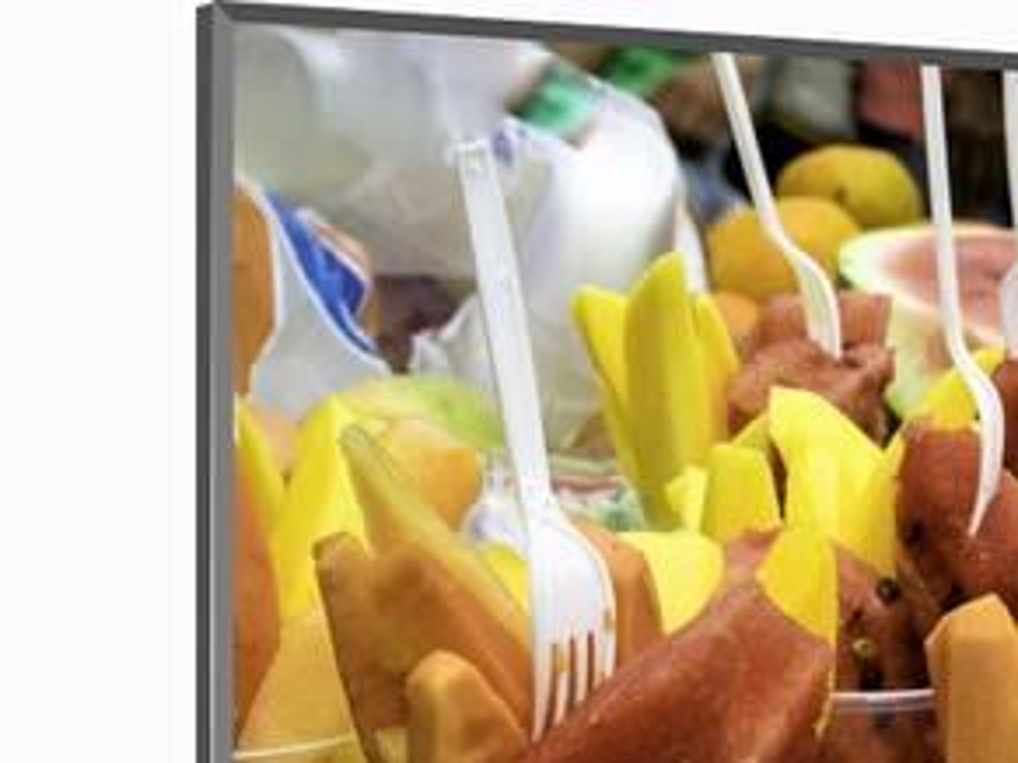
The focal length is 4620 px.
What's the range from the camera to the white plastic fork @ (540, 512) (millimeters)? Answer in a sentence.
The white plastic fork @ (540, 512) lies at roughly 1109 millimeters from the camera.
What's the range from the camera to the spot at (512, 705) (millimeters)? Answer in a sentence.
The spot at (512, 705) lies at roughly 1098 millimeters from the camera.
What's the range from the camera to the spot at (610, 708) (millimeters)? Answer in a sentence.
The spot at (610, 708) lies at roughly 1080 millimeters from the camera.
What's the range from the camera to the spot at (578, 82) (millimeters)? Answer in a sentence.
The spot at (578, 82) lies at roughly 1466 millimeters from the camera.
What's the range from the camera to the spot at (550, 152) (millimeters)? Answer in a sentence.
The spot at (550, 152) lies at roughly 1430 millimeters from the camera.
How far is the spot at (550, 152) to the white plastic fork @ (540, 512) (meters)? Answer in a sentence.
The distance separating the spot at (550, 152) and the white plastic fork @ (540, 512) is roughly 0.344 meters.
